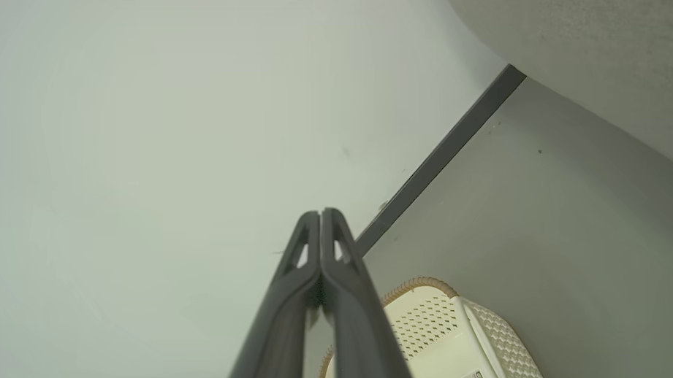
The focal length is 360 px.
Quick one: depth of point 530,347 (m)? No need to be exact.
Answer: Roughly 0.46 meters.
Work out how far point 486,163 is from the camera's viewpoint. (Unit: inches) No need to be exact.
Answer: Roughly 24 inches.
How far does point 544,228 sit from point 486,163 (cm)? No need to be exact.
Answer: Roughly 15 centimeters.
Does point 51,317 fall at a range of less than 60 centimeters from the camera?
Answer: No.
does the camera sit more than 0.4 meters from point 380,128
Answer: Yes.
